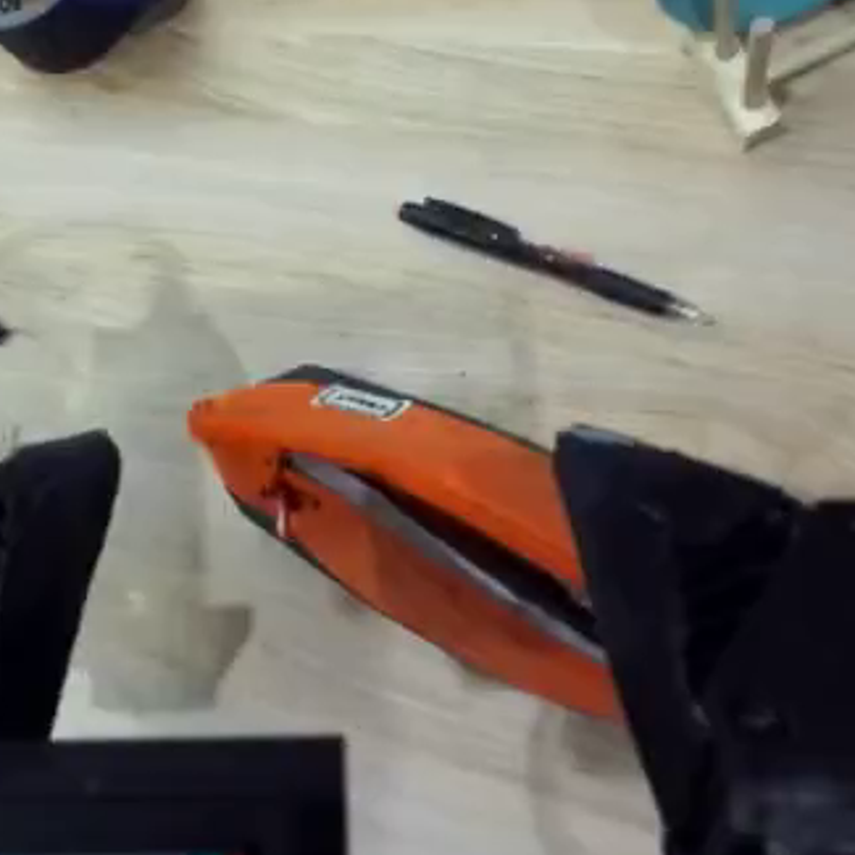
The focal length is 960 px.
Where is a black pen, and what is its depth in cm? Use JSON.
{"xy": [438, 217], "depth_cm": 43.6}
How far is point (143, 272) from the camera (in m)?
0.50
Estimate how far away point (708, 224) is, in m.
0.40
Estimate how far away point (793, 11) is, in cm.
39.2
